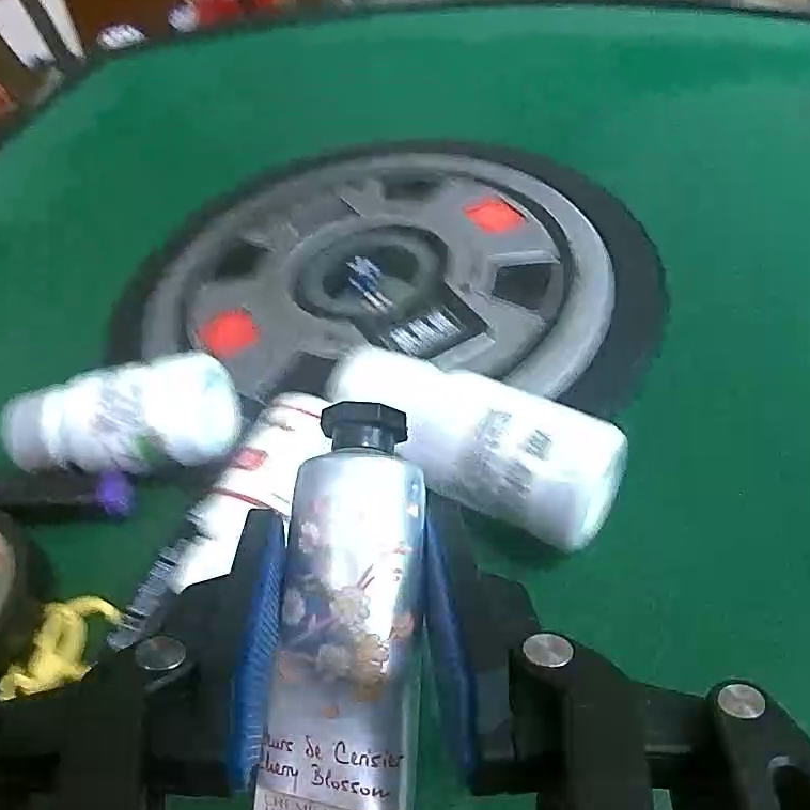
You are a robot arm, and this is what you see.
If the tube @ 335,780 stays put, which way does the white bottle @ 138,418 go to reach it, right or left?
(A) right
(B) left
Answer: A
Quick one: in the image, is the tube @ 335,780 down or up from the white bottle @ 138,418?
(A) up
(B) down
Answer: B
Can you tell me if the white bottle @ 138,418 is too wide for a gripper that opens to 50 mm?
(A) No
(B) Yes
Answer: A
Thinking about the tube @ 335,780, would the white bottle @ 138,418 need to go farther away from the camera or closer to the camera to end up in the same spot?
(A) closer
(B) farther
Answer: A
